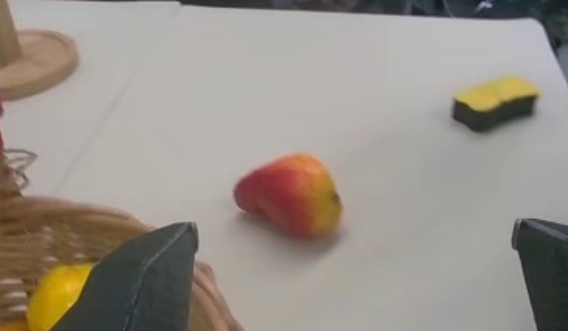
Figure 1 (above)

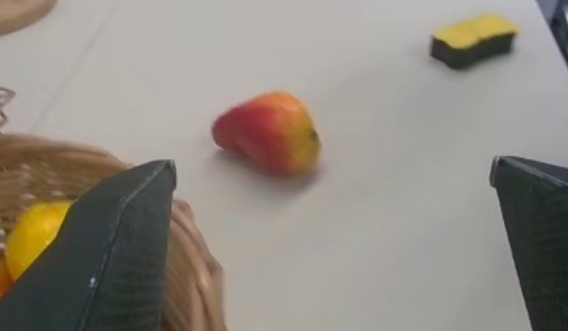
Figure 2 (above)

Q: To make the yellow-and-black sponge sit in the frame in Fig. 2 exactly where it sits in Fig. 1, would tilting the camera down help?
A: no
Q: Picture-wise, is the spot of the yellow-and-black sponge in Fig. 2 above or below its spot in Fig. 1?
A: above
